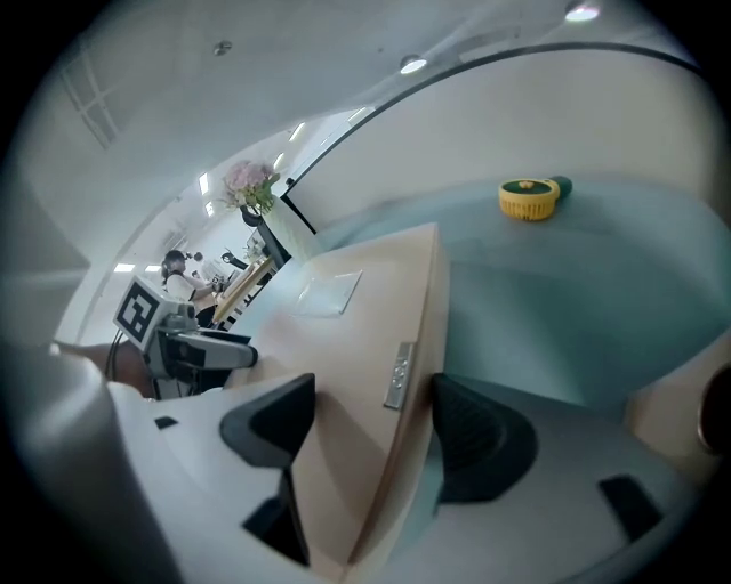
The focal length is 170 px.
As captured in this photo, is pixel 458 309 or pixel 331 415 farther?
pixel 458 309

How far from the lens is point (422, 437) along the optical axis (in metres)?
0.073

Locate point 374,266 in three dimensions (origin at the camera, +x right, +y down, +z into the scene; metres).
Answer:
(0.001, -0.018, 0.138)

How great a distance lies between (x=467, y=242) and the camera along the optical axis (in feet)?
0.700

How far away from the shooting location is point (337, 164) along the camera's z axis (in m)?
0.495

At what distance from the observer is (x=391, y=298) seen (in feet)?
0.368

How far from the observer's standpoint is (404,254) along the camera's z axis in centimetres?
13.0

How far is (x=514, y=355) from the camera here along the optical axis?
0.102m

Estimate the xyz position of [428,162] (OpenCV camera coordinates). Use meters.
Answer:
(0.139, -0.315, 0.363)

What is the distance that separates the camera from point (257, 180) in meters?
0.229

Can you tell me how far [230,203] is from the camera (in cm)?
26.7

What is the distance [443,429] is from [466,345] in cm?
8.0

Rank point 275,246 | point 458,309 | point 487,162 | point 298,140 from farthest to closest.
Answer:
point 298,140
point 275,246
point 487,162
point 458,309

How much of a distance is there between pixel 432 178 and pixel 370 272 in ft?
1.343

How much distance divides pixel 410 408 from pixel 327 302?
0.317ft

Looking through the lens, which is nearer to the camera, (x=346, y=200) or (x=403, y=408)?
(x=403, y=408)

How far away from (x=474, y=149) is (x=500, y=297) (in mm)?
360
